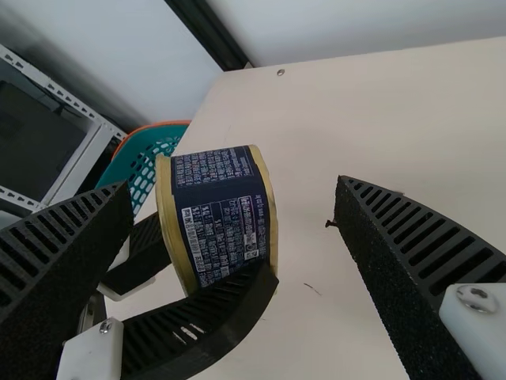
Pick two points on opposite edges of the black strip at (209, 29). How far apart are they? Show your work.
Real size ~ 5.3 cm
Endpoints: (198, 39), (220, 20)
Size in pixels = sqrt((220 - 198)**2 + (39 - 20)**2) = 29 px
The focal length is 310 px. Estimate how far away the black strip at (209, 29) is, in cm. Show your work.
Depth = focal length * real size / size in pixels = 310 * 5.3 / 29 = 56.7 cm
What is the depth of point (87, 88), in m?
1.260
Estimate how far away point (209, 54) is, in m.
0.603
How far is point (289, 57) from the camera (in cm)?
55.3
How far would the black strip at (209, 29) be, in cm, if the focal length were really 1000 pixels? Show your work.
Depth = focal length * real size / size in pixels = 1000 * 5.3 / 29 = 182.8 cm
